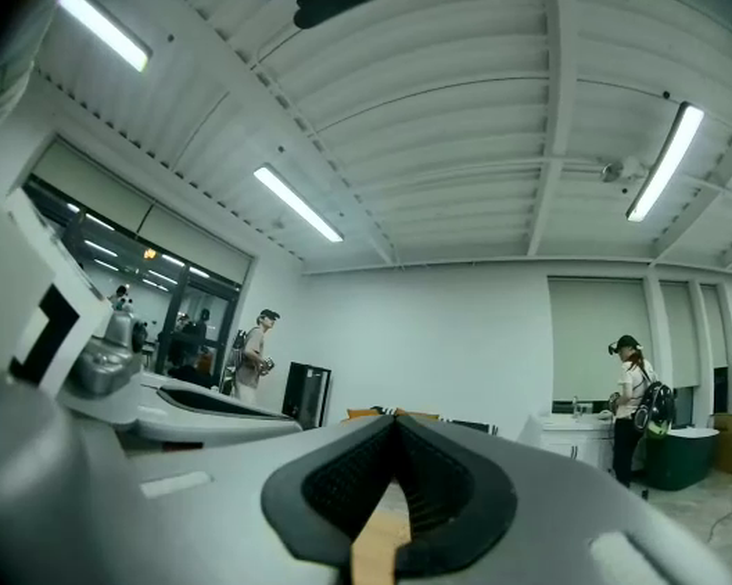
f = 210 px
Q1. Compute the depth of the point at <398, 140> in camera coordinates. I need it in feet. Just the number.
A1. 4.8

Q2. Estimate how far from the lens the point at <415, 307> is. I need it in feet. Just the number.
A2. 8.8

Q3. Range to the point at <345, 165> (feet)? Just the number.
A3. 5.9

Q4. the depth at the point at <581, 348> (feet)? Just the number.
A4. 5.1

